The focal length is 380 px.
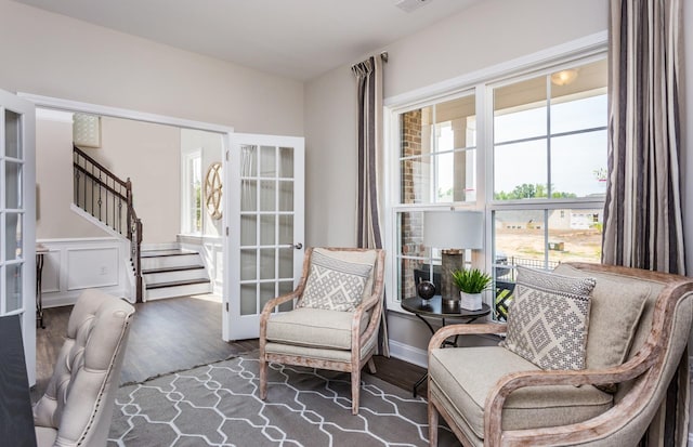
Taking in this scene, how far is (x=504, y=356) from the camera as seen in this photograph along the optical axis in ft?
6.12

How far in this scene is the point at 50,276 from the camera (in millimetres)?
5207

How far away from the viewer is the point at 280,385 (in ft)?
8.85

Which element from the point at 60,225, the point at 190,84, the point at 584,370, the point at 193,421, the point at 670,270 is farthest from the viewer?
the point at 60,225

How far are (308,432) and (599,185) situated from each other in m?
2.19

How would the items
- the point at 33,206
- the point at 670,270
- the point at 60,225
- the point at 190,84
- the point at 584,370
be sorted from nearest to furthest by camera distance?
1. the point at 584,370
2. the point at 670,270
3. the point at 33,206
4. the point at 190,84
5. the point at 60,225

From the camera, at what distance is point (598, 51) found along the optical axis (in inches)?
87.5

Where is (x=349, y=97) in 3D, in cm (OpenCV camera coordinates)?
(3, -123, 375)

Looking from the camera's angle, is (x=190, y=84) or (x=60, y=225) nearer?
(x=190, y=84)

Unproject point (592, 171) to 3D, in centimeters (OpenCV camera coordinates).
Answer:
(147, -31, 229)

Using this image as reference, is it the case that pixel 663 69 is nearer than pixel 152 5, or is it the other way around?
pixel 663 69

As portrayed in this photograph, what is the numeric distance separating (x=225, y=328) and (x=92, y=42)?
267cm

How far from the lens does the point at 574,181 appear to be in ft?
7.75

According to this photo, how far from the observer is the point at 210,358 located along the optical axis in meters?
3.22

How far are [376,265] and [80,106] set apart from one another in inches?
101

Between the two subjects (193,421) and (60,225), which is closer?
(193,421)

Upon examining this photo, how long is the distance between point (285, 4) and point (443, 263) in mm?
2152

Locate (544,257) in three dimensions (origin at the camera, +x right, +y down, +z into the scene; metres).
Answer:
(1.29, 0.22, 2.49)

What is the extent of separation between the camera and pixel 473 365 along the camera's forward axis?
1756mm

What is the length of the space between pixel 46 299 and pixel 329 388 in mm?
4645

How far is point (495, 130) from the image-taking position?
2.76m

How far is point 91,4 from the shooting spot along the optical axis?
273 centimetres

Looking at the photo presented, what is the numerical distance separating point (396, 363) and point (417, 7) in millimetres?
2728
